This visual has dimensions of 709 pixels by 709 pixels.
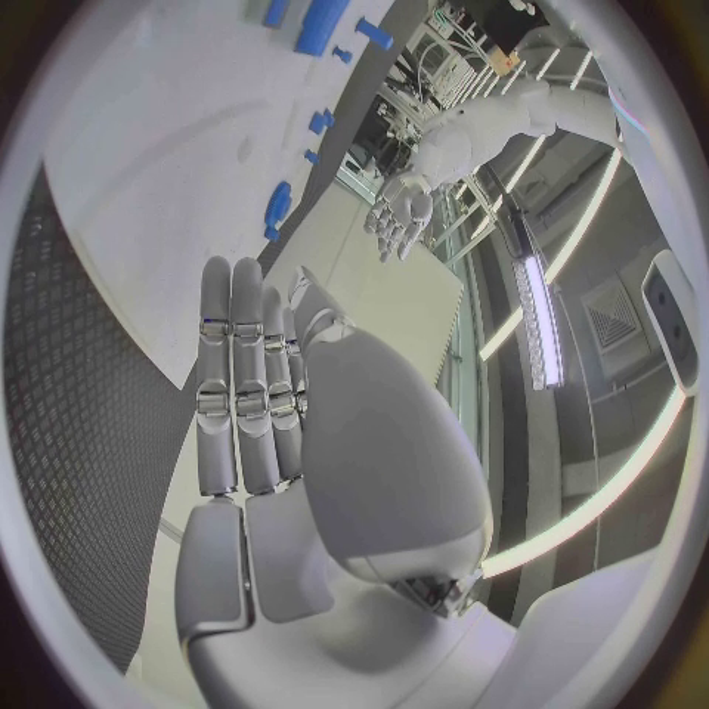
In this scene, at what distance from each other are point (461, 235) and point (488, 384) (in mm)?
1574

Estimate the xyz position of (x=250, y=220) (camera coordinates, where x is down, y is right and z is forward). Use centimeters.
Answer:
(-14.1, -12.8, 22.5)

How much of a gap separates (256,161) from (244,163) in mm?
25

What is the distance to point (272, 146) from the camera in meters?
0.163

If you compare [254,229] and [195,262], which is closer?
[195,262]

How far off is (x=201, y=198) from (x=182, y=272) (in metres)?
0.051

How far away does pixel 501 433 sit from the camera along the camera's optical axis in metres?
1.725

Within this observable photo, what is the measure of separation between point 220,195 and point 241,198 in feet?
0.151

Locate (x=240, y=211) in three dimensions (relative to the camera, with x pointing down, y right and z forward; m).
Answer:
(-0.125, -0.118, 0.181)

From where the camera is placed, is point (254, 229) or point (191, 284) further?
point (254, 229)

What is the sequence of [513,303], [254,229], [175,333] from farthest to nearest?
[513,303], [254,229], [175,333]

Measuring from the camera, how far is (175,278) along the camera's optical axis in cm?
11.8

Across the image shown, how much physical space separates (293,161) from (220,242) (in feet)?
0.554

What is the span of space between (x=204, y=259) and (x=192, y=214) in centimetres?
5.4

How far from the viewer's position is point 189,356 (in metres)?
0.206

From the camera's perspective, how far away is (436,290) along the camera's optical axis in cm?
122.6

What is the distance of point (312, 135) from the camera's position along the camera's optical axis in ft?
0.795

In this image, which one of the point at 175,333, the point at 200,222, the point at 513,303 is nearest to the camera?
the point at 200,222

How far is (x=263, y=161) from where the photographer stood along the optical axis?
167 mm

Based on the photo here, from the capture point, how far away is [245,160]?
133 mm

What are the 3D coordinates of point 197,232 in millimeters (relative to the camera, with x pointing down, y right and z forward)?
(-77, -120, 122)

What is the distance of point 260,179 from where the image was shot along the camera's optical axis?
7.35 inches
